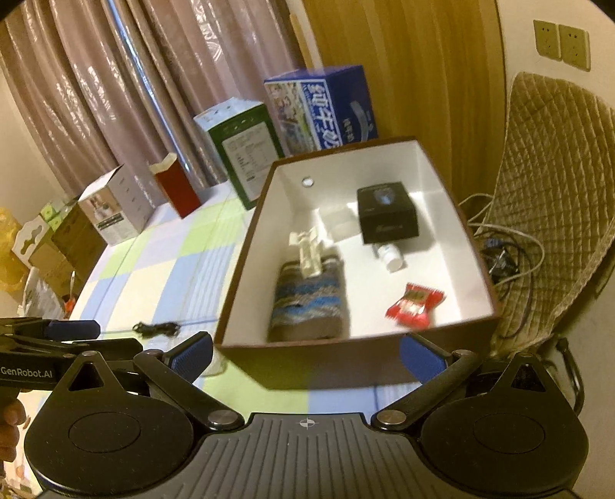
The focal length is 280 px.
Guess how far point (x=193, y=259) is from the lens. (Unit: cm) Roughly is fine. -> Around 55 cm.
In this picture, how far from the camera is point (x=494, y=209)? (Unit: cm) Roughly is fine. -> Around 70 cm.
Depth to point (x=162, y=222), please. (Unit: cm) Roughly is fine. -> Around 71 cm.
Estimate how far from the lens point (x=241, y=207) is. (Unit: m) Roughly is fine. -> Around 0.63 m.
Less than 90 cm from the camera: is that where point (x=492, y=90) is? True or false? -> True.
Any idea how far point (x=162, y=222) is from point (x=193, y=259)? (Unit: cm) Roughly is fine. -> Around 26 cm.
